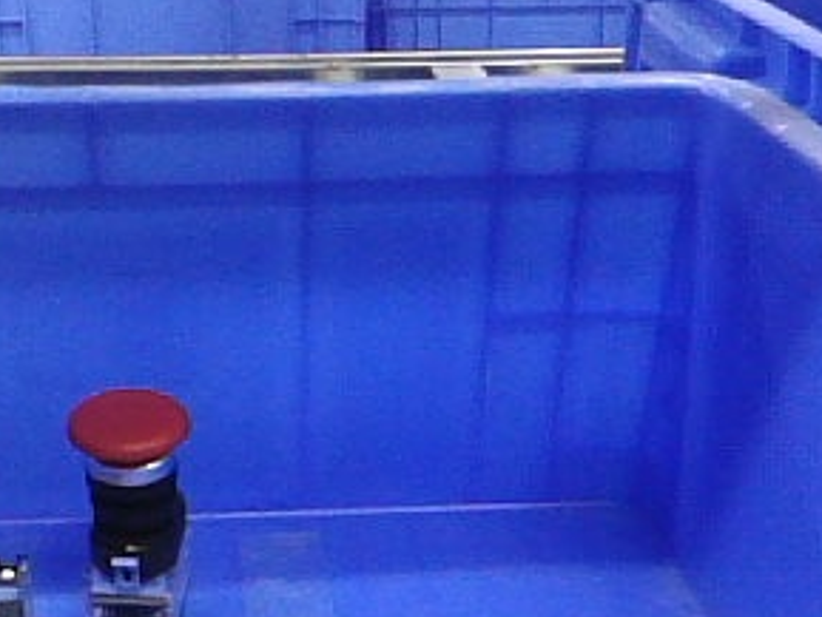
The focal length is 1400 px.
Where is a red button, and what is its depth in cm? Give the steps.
Position in the image: (120, 425)
Edges: (69, 427), (189, 427)
Apparent size = 189 - 69 = 120 px
Actual size ≈ 3.7 cm
Distance from the camera = focal length × actual size / apparent size = 1400 × 3.7 / 120 = 43.2 cm
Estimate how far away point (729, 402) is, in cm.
44.4
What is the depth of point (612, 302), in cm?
48.7
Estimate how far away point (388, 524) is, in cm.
51.8
